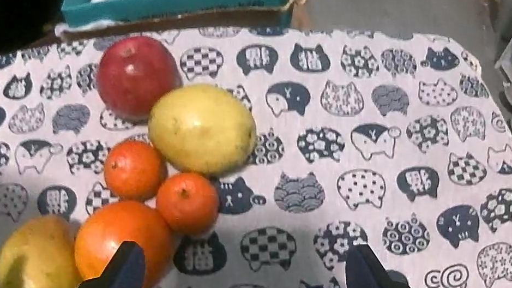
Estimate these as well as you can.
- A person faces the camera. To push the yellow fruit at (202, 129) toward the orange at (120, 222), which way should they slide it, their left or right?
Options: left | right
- right
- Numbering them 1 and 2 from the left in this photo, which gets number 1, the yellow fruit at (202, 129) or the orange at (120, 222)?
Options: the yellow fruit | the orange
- the orange
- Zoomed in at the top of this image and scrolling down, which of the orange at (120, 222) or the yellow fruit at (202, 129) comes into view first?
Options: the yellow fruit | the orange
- the yellow fruit
